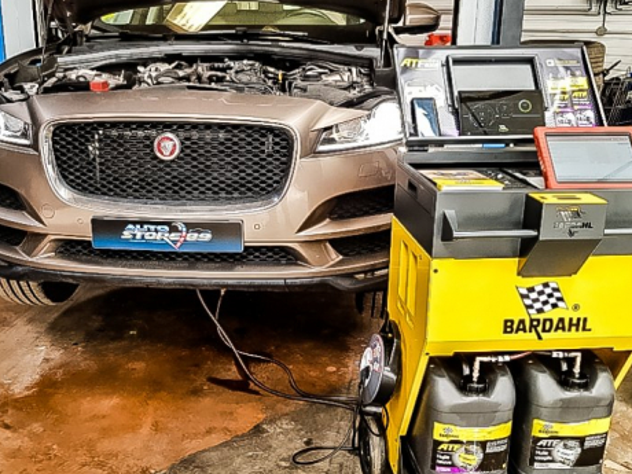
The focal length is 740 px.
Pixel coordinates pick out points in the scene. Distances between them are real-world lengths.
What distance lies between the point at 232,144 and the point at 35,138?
63cm

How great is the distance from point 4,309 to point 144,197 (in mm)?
1269

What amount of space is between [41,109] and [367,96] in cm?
107

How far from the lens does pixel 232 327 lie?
3001 millimetres

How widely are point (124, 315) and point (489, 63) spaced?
1.81 metres

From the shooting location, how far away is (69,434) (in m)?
2.26

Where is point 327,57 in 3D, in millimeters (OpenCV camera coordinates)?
(45, -713, 2936)

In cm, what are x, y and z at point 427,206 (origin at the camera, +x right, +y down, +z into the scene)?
(24, -7, 162)

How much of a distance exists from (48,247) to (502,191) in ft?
4.69

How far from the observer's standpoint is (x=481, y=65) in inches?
85.9

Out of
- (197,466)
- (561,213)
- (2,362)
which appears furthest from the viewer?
(2,362)

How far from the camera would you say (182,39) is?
10.4 feet

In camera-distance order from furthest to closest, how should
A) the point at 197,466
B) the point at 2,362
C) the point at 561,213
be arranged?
the point at 2,362 → the point at 197,466 → the point at 561,213

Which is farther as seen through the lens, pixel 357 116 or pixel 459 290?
pixel 357 116

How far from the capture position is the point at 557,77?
2241mm

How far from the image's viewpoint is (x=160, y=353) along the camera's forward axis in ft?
9.14

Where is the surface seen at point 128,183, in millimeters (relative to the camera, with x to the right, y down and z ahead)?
(-602, -172, 2333)

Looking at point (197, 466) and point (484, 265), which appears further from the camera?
point (197, 466)

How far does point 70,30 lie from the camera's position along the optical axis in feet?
10.5

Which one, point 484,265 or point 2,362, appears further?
point 2,362

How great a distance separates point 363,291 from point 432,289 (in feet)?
2.57

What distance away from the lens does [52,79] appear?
2.72 metres

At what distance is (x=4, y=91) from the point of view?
258 cm
